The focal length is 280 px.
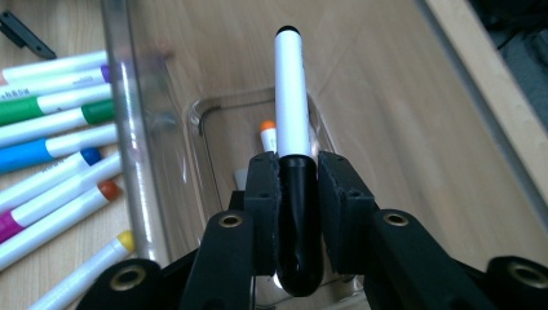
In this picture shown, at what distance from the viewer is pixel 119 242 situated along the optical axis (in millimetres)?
193

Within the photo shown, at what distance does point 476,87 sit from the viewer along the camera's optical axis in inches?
12.56

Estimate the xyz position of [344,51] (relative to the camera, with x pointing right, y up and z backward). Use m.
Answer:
(0.077, 0.113, -0.303)

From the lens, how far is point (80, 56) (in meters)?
0.234

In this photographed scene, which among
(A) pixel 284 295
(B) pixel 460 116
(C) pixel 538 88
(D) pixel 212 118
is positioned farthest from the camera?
(C) pixel 538 88

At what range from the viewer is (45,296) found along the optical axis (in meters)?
0.177

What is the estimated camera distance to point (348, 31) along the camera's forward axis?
314 mm

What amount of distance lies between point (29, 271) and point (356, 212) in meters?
0.231

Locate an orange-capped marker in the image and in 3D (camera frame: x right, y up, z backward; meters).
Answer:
(269,136), at (-0.003, 0.016, -0.240)

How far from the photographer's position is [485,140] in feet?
0.969

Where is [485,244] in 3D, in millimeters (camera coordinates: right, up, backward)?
(192, -81, -253)

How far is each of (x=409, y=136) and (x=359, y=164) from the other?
6.5 cm

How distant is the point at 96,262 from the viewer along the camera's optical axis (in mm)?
186

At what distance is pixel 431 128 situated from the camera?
0.942 ft

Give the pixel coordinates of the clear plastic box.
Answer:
(132, 129)

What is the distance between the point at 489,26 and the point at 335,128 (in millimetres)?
1599

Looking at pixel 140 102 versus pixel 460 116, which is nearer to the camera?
pixel 140 102

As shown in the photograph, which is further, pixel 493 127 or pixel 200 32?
pixel 493 127

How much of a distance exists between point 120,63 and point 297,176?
0.269 ft

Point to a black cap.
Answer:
[297,213]
